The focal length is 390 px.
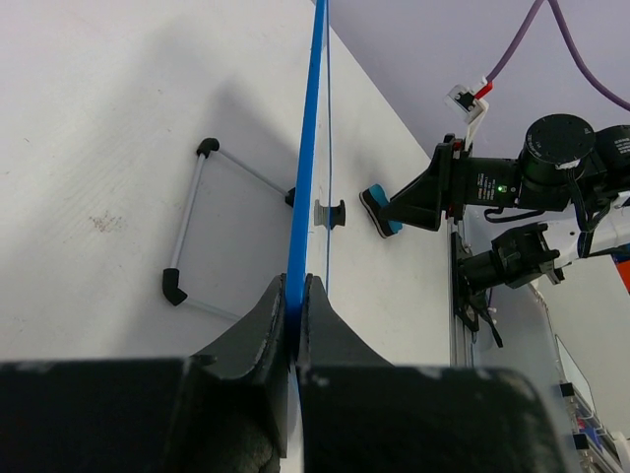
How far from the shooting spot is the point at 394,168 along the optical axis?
2.157 feet

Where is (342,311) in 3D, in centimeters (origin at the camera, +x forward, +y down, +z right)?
(39.7, 7.2, 3.0)

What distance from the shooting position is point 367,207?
52.3 centimetres

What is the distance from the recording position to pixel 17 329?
19.3 cm

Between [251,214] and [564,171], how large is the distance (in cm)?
30.3

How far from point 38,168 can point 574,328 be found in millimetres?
1439

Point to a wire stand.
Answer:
(187, 220)

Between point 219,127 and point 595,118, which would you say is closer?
point 219,127

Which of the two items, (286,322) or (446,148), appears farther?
(446,148)

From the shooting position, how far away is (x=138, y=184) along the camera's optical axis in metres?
0.277

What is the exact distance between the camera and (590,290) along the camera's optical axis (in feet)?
3.892

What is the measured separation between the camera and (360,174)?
21.75 inches

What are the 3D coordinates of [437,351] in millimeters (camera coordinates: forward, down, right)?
(521, 149, 168)

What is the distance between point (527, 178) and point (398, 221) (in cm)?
15.3

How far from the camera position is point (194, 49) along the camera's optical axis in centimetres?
38.4

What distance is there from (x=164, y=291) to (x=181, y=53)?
240 mm

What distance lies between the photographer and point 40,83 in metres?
0.252

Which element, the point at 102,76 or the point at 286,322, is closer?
the point at 286,322
